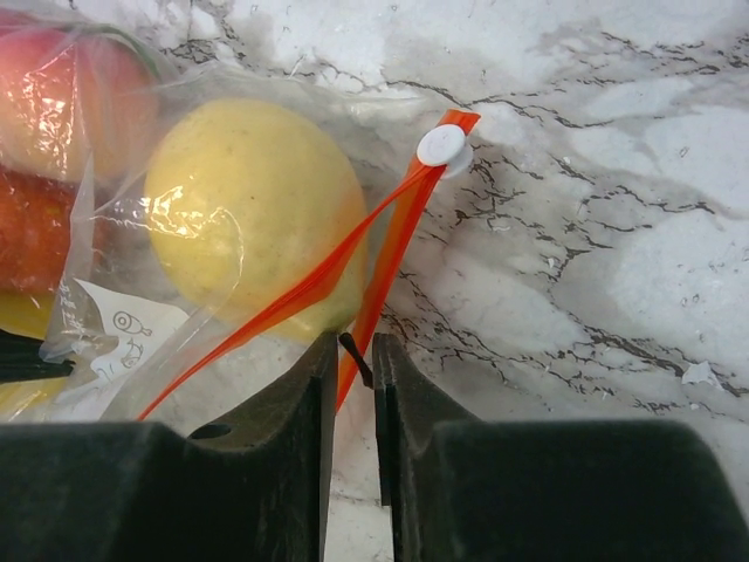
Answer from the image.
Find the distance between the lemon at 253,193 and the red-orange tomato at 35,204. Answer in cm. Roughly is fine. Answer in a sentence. Measured point to point, the lemon at 253,193 and the red-orange tomato at 35,204 are 13 cm apart.
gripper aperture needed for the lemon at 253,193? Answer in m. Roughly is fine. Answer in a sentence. The lemon at 253,193 is approximately 0.07 m in width.
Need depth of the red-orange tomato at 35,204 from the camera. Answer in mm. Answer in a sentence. Seen from the camera, the red-orange tomato at 35,204 lies at a depth of 201 mm.
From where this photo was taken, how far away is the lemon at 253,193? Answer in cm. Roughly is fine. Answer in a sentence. From where the picture was taken, the lemon at 253,193 is about 13 cm away.
